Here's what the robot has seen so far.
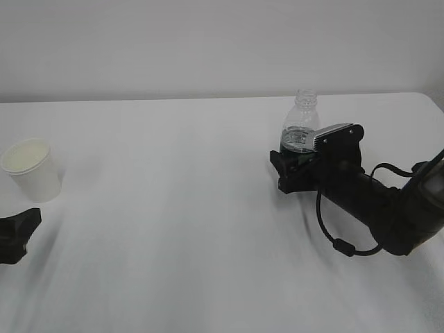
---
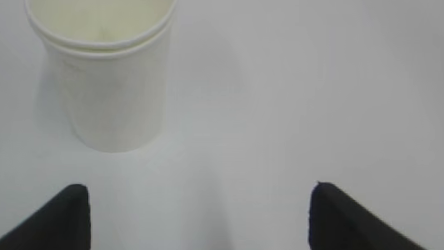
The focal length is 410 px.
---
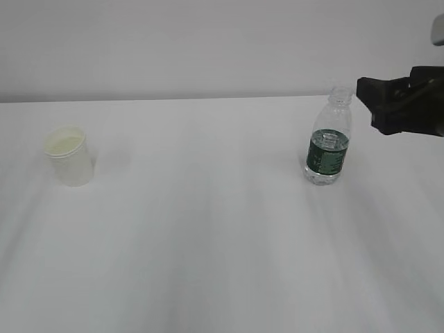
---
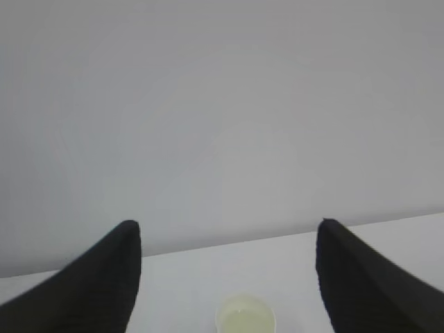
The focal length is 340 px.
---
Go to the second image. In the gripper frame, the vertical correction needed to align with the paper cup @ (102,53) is 0.03 metres up.
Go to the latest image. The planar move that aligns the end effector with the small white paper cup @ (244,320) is 0.02 metres to the right and 0.24 metres down.
